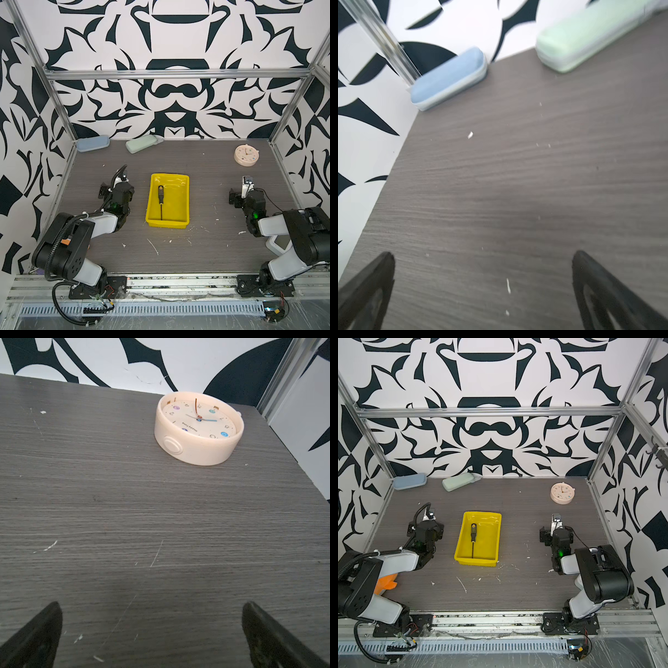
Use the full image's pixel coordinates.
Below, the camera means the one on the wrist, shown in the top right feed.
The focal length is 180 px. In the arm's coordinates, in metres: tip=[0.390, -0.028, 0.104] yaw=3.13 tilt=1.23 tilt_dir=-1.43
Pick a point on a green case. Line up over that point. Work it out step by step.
Green case: pixel (590, 37)
Where the gripper would land: (519, 295)
Error right in the image ~ 0.159 m
Error up in the image ~ 0.266 m
Image right, in the arm's axes = (cos(yaw), sin(yaw)) = (cos(3.13), sin(3.13)) = (-1.000, 0.012)
Image up, in the arm's axes = (-sin(yaw), cos(yaw)) = (-0.012, -1.000)
Move = error right * image right + error up * image up = 0.159 * (-1.000, 0.012) + 0.266 * (-0.012, -1.000) = (-0.162, -0.264) m
Goal = tip + move = (0.390, -0.028) + (-0.162, -0.264) = (0.228, -0.292) m
Length of the move = sqrt((-0.162)**2 + (-0.264)**2) = 0.310 m
Already lined up (within 0.02 m)? 0.310 >= 0.02, so no
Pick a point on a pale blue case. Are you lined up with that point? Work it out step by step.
Pale blue case: pixel (449, 80)
Where the gripper would land: (519, 295)
Error right in the image ~ -0.078 m
Error up in the image ~ 0.351 m
Image right, in the arm's axes = (cos(yaw), sin(yaw)) = (cos(3.13), sin(3.13)) = (-1.000, 0.012)
Image up, in the arm's axes = (-sin(yaw), cos(yaw)) = (-0.012, -1.000)
Move = error right * image right + error up * image up = -0.078 * (-1.000, 0.012) + 0.351 * (-0.012, -1.000) = (0.074, -0.352) m
Goal = tip + move = (0.390, -0.028) + (0.074, -0.352) = (0.464, -0.380) m
Length of the move = sqrt(0.074**2 + (-0.352)**2) = 0.360 m
Lined up (within 0.02 m)? 0.360 >= 0.02, so no
